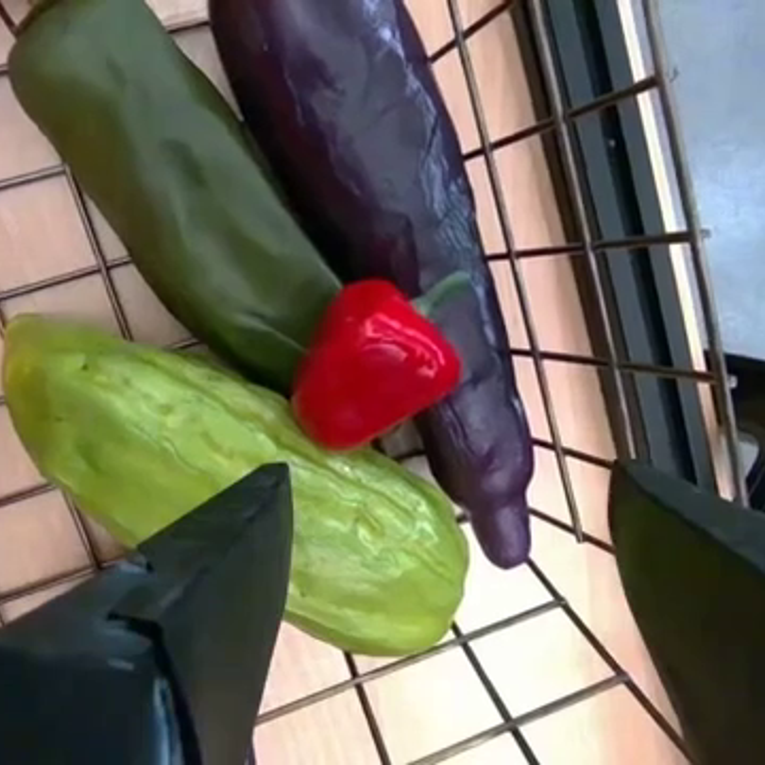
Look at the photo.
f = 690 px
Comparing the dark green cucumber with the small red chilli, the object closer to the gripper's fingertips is the small red chilli.
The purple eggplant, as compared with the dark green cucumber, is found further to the right in the image.
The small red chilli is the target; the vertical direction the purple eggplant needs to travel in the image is down.
